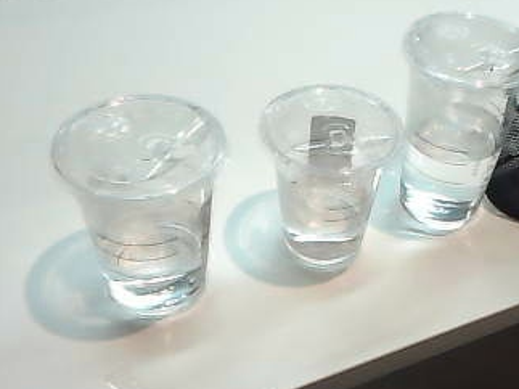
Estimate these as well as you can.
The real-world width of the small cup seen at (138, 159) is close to 8.1 centimetres.
